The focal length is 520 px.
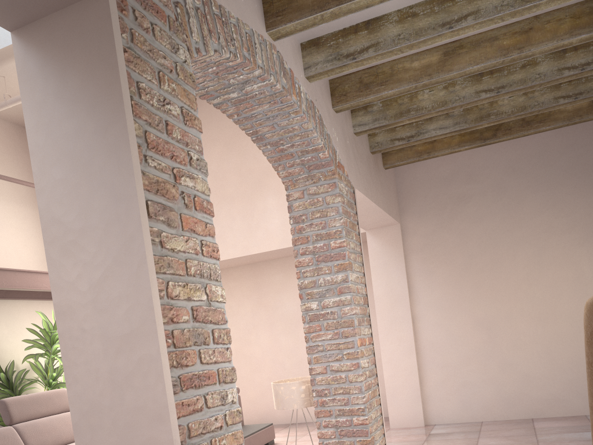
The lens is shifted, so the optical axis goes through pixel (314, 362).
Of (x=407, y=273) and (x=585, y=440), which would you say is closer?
(x=585, y=440)

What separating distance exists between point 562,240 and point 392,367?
215 centimetres

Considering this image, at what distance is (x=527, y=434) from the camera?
485 cm

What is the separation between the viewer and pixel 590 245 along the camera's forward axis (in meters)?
5.16

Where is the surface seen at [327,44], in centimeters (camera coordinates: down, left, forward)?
(-186, -8, 307)

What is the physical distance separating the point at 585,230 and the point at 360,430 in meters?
3.28

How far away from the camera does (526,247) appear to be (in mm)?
5363

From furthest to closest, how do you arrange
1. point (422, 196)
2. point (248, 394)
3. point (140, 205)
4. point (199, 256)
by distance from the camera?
point (248, 394) > point (422, 196) > point (199, 256) > point (140, 205)

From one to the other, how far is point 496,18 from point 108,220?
2424 millimetres

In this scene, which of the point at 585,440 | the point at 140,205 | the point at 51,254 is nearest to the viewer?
the point at 140,205

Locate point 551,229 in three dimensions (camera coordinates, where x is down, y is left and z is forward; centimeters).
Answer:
(-134, -238, 527)

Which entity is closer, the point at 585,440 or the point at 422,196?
the point at 585,440

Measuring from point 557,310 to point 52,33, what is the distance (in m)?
4.97

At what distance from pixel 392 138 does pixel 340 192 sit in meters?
1.30

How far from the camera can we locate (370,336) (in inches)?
158

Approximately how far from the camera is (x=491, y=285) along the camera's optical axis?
5511mm

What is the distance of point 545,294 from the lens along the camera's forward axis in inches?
210

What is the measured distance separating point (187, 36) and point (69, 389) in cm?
134

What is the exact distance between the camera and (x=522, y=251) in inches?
212

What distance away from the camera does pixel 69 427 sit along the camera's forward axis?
5.40 metres

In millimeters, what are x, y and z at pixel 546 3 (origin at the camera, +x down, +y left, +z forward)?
(-1852, -1198, 2710)

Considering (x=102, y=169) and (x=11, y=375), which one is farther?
(x=11, y=375)

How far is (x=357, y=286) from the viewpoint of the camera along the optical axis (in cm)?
377
